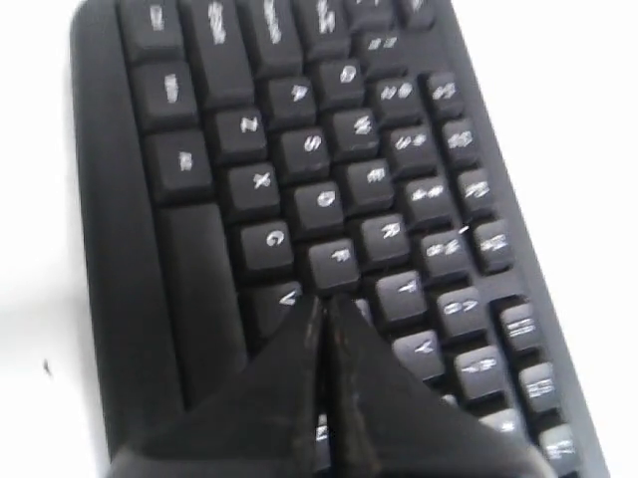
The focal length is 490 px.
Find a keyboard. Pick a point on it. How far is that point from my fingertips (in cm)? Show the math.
Where the fingertips would meet: pixel (324, 356), depth ≈ 12.0 cm
Keyboard: pixel (277, 149), depth ≈ 15.8 cm
Forward = object depth - fingertip depth = 15.8 - 12.0 = 3.8 cm
Right of the fingertips ≈ -1.5 cm
Down from the fingertips ≈ -5.6 cm
Straight-line distance = √(forward² + right² + down²) = √(3.8² + (-1.5)² + (-5.6)²) = 6.9 cm
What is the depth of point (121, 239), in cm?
14.4
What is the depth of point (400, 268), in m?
0.16
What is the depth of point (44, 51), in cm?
16.7
